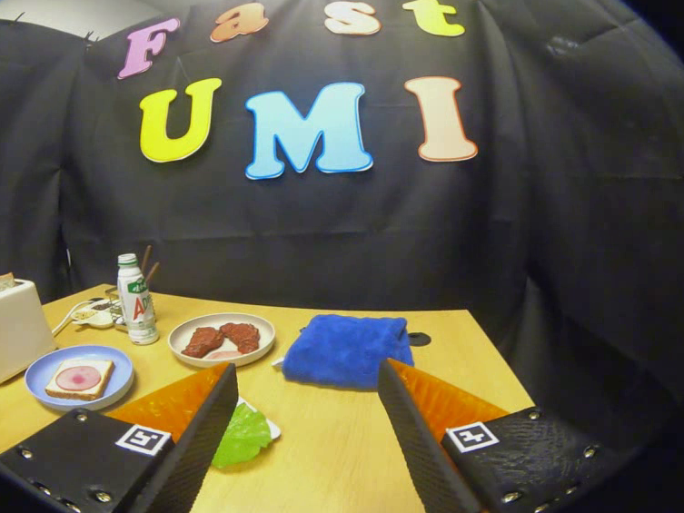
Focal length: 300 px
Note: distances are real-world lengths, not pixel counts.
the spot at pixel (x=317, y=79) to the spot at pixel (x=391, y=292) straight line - 22.0 in.
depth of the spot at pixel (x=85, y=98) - 21.5 in.
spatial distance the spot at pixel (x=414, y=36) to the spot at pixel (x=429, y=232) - 20.2 in.
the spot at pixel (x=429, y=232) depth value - 23.6 in.
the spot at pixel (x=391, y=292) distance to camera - 24.8 in.
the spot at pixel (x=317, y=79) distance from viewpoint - 21.2 in.
